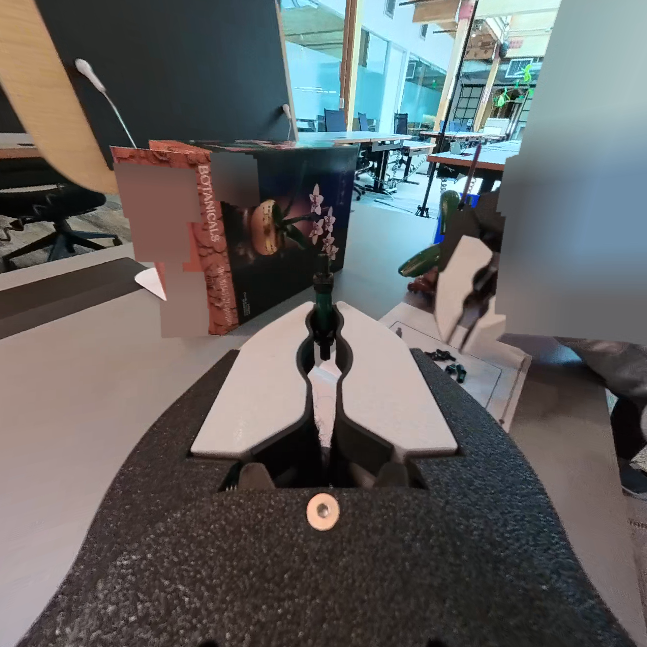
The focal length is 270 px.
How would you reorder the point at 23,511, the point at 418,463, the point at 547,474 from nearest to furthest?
the point at 418,463
the point at 23,511
the point at 547,474

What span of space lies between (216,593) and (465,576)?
0.038 m

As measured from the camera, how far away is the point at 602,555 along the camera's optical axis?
0.574ft

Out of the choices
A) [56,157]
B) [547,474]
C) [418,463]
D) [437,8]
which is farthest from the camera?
[437,8]

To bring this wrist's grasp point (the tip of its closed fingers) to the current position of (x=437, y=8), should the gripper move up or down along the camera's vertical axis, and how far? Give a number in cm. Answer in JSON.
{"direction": "up", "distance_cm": 577.1}

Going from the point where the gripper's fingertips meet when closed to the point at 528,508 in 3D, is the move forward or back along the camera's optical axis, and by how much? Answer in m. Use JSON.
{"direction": "back", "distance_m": 0.091}

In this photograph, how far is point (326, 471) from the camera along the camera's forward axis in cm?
21.1

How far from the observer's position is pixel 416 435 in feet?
0.219

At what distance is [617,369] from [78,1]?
23.66 inches

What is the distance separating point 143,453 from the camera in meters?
0.064

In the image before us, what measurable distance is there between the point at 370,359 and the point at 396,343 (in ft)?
0.045

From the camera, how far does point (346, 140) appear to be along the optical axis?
261.5 centimetres

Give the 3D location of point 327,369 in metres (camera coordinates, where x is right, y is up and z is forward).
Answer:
(0.005, -0.049, 0.293)

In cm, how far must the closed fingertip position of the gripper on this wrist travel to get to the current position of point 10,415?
29.3

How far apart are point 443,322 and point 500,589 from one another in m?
0.176

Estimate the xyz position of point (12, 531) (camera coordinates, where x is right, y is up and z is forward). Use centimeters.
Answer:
(-19.3, -12.9, 16.8)

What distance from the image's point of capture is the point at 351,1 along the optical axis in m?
3.479

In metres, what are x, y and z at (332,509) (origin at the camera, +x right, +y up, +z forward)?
(0.002, -0.035, 0.051)

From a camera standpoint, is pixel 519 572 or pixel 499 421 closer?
pixel 519 572

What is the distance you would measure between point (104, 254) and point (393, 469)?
61.4 cm

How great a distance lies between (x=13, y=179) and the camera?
1.229 metres

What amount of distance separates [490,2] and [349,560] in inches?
282.59

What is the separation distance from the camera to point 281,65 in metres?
0.400

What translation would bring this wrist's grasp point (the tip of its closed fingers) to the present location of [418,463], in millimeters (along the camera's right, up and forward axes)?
(21, -40, -83)

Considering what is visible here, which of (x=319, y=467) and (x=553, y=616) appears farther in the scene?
(x=319, y=467)

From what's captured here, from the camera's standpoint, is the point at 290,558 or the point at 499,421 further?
the point at 499,421

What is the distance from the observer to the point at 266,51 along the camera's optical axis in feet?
1.234
